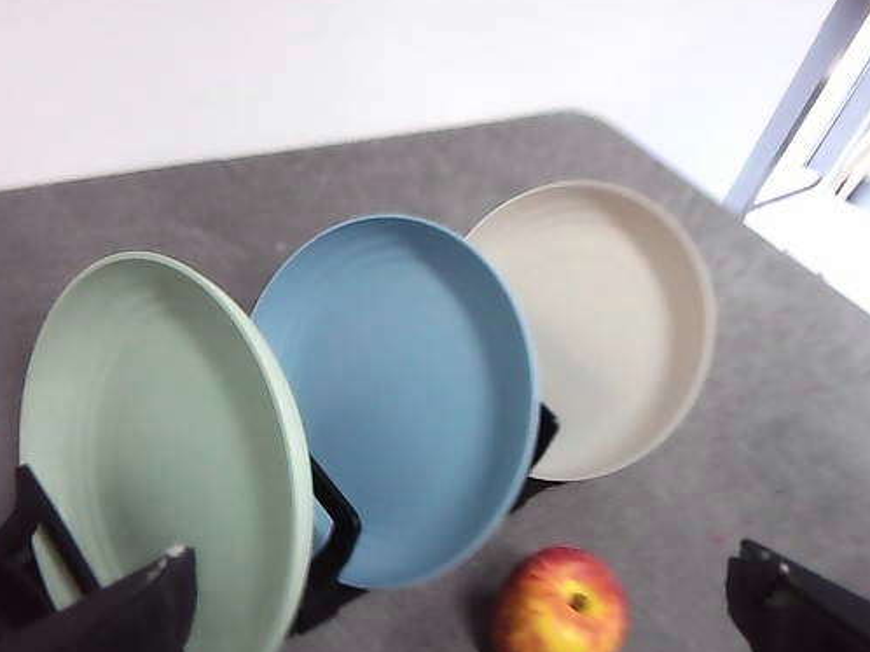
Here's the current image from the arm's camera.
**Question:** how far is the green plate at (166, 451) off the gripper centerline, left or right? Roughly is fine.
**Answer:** 6 inches to the left

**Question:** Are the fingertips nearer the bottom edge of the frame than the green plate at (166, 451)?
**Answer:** yes

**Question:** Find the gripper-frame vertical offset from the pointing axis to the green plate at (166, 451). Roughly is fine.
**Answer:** 3 inches down

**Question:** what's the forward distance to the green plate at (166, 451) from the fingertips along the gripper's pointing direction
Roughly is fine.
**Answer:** 9 inches

